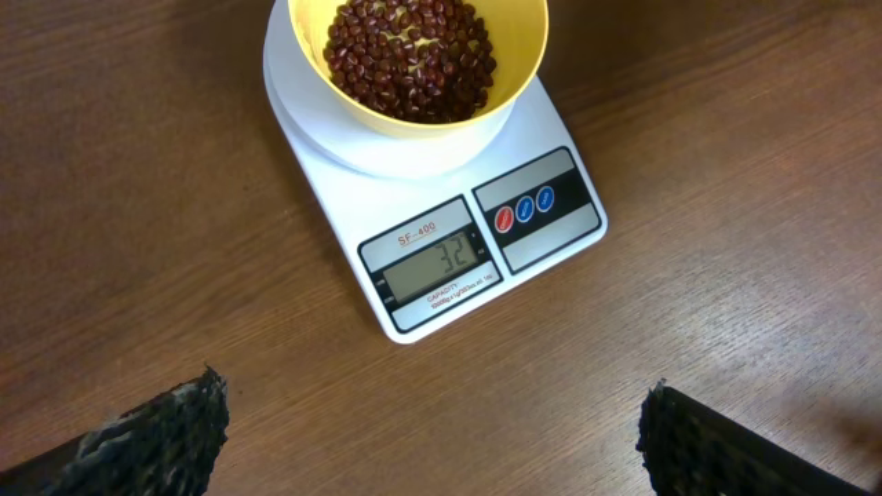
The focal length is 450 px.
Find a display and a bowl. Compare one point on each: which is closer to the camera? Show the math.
Display: pixel (448, 256), depth: about 25.6 cm
Bowl: pixel (518, 64), depth: about 22.6 cm
Depths: 22.6 < 25.6
Answer: bowl
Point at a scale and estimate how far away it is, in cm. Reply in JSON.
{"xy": [463, 208], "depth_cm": 25.8}
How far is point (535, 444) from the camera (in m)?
0.267
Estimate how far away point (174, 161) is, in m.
0.257
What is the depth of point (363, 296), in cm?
26.3
